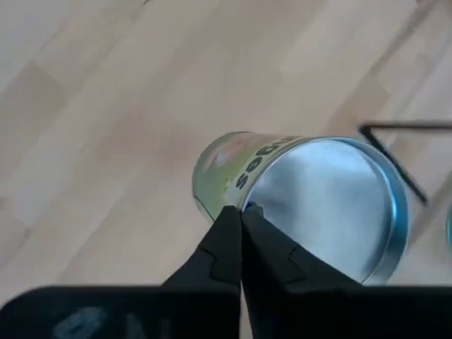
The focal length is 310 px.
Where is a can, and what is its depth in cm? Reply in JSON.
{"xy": [324, 184], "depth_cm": 12.6}
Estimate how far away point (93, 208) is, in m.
0.31
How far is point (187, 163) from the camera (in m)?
0.33
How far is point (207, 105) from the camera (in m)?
0.32
